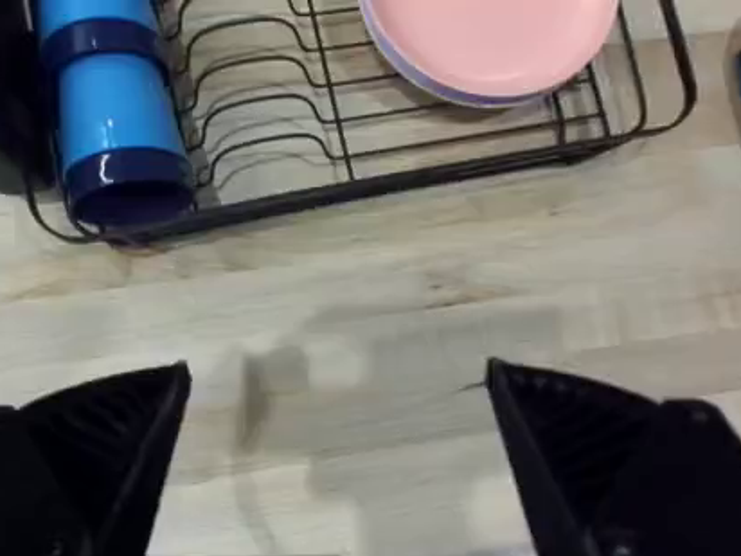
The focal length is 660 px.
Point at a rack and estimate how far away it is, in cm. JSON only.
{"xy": [312, 132], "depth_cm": 47.3}
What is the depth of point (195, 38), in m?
0.474
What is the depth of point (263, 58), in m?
0.476
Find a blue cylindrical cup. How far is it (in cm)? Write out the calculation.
Location: (128, 182)
Endpoints: (59, 118), (169, 100)
Size in pixels = √((169 − 59)² + (118 − 100)²) = 111 px
Real size ≈ 6.4 cm
Distance = focal length × real size / size in pixels = 660 × 6.4 / 111 = 38.1 cm
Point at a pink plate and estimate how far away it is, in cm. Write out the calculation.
Location: (495, 47)
Endpoints: (391, 48), (599, 48)
Size in pixels = 599 − 391 = 208 px
Real size ≈ 13.7 cm
Distance = focal length × real size / size in pixels = 660 × 13.7 / 208 = 43.5 cm
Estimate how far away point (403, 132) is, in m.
0.478
